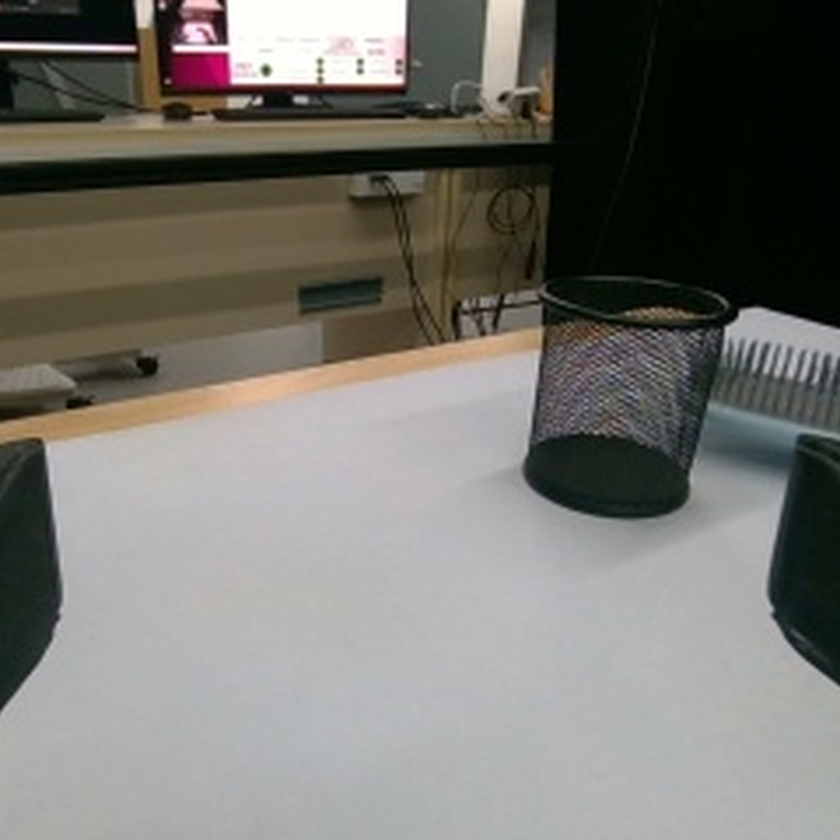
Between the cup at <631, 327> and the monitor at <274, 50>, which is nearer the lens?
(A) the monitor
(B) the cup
(B)
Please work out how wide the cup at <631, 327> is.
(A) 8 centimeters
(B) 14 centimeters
(A)
